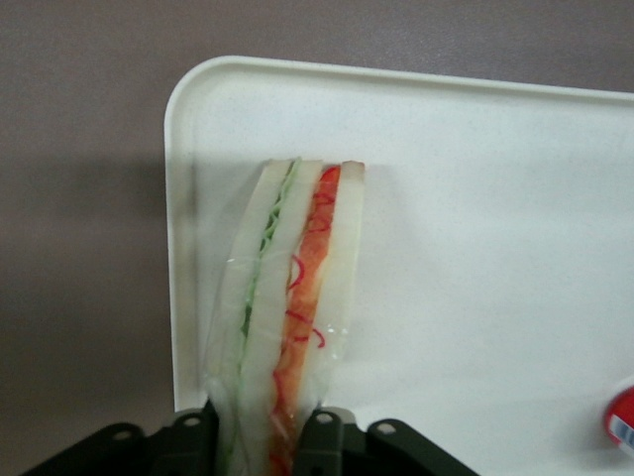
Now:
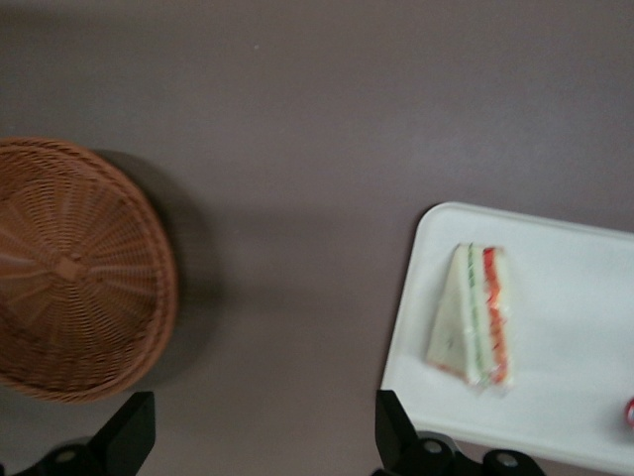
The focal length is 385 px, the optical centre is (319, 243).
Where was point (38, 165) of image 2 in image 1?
out of view
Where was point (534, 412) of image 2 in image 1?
[458, 446]
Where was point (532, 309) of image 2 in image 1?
[435, 270]
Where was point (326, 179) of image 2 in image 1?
out of view
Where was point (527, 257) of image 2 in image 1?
[413, 167]
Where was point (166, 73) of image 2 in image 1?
out of view
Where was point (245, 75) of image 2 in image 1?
out of view
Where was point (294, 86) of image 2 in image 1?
out of view
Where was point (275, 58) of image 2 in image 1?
out of view
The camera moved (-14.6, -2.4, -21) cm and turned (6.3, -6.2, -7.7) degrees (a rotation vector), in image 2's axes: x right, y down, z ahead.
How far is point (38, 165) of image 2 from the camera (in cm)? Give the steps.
Match in image 1: out of view, so can't triangulate
Depth: about 41.5 cm
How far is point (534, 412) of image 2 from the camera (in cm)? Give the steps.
Match in image 1: (458, 446)
Lens distortion: small
Without the rotation = (458, 446) rotated by (-6.3, 6.2, 7.7) degrees = (484, 537)
Disparity in y = 537 - 412 = 125 px
Pixels from centre = 537 - 243 = 294 px
Depth = (focal length * move down - pixels from centre * move ahead) / disparity = (385 * (-2.4) - 294 * (-21)) / 125 = (-924 - (-6174)) / 125 = 5250 / 125 = 42.0 cm
